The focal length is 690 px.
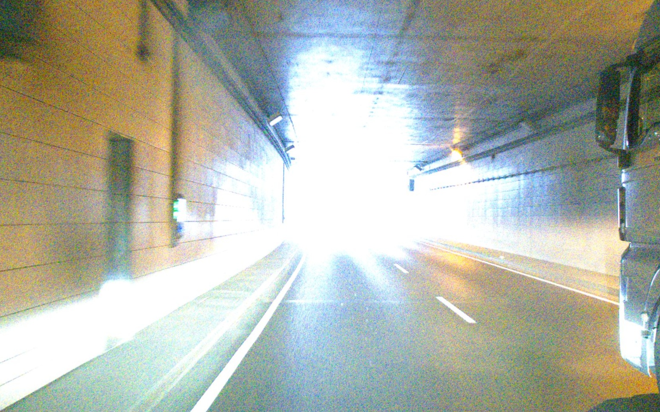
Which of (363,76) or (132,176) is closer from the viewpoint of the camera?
(132,176)

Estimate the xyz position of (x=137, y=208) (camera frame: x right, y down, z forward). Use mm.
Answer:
(-2338, 30, 8462)

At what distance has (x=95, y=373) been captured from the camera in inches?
236

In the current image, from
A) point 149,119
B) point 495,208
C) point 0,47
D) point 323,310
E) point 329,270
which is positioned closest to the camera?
point 0,47

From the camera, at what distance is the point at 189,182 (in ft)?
35.1

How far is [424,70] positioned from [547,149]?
24.1ft

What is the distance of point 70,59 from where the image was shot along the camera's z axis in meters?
5.39

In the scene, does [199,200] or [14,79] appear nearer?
[14,79]

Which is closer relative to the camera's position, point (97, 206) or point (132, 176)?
point (97, 206)

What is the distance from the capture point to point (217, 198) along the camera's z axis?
13.4m

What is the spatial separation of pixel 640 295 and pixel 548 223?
15905 millimetres

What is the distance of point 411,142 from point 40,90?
2713 centimetres

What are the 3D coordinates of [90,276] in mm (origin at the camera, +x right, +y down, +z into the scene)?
(-2230, 628, 6502)

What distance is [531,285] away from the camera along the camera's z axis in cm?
1519

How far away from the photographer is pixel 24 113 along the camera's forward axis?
5.06m

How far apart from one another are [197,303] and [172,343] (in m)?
3.28

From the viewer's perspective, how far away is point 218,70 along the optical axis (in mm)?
12975

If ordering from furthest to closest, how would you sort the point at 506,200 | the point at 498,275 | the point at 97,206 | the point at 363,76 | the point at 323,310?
the point at 506,200 > the point at 498,275 > the point at 363,76 > the point at 323,310 > the point at 97,206

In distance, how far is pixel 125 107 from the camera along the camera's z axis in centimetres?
746

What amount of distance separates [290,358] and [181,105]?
438 cm

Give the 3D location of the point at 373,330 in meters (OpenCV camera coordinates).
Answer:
(0.58, 1.59, 9.17)

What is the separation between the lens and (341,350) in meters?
7.92

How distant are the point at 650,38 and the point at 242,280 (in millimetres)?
10323
